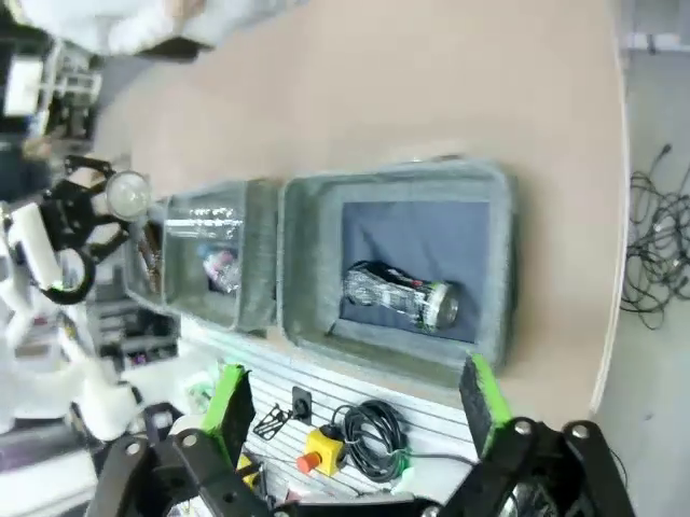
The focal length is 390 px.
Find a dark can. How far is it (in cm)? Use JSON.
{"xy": [401, 294], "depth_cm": 43.2}
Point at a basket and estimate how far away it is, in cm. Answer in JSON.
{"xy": [307, 259], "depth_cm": 54.0}
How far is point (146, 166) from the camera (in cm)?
96.9
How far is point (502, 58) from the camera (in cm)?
37.7
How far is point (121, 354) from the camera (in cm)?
224.2
